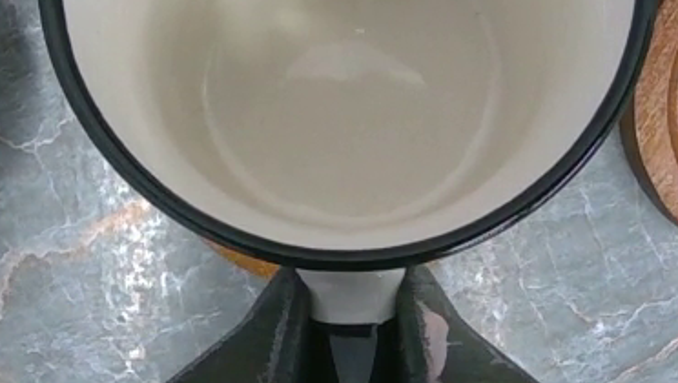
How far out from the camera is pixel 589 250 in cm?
24.9

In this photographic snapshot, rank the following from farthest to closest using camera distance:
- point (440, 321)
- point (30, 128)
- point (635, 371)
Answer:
point (635, 371)
point (30, 128)
point (440, 321)

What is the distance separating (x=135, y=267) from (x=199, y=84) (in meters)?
0.111

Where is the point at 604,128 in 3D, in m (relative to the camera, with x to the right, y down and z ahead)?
(0.038, -0.009, 0.111)

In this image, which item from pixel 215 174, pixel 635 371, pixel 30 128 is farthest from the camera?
pixel 635 371

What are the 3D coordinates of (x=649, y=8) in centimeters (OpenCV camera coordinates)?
(4.4, -2.6, 11.0)

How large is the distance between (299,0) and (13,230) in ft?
0.424

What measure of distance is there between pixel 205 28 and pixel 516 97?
0.181 ft

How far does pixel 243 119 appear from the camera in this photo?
0.449 ft

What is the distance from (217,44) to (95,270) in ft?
0.382

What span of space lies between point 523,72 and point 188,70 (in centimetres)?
5.7

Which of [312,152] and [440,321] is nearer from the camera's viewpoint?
[440,321]

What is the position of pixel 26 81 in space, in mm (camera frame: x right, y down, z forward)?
(-86, -30, 217)

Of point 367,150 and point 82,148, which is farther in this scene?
point 82,148

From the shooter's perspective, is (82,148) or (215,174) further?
(82,148)

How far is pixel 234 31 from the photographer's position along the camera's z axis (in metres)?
0.141

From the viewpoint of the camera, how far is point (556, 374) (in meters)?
0.260

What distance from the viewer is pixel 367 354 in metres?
0.121

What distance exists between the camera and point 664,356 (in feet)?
0.862

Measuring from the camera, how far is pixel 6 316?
23.4 cm

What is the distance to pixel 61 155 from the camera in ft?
0.733

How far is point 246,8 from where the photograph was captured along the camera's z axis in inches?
5.57
